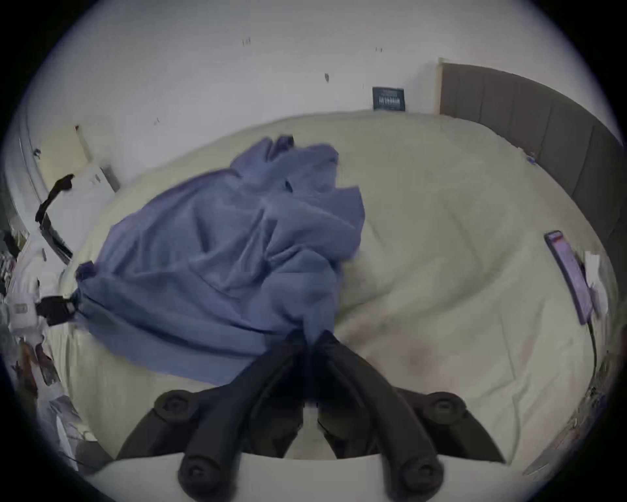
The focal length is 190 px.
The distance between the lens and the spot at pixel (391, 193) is 21 cm.
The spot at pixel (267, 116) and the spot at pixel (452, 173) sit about 88 cm from each other.
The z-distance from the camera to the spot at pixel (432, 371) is 9 cm.
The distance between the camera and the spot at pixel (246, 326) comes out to 14 cm.
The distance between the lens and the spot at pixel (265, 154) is 29 cm.
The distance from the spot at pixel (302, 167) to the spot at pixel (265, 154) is 10 cm.
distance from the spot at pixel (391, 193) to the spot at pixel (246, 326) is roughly 22 cm
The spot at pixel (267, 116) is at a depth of 76 cm.
